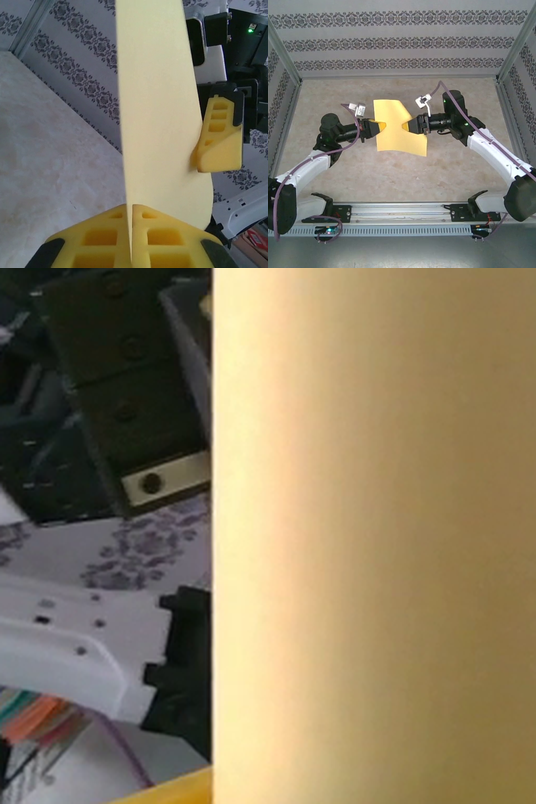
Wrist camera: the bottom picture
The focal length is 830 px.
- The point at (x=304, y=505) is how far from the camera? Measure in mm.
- 61 mm.
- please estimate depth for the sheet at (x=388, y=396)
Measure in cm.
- 5.9 cm.
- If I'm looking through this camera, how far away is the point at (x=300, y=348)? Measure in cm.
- 6.2 cm.
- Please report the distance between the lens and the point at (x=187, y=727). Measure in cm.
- 48.8 cm.
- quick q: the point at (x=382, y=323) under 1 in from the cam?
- No.
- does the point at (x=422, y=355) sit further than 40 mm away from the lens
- Yes.
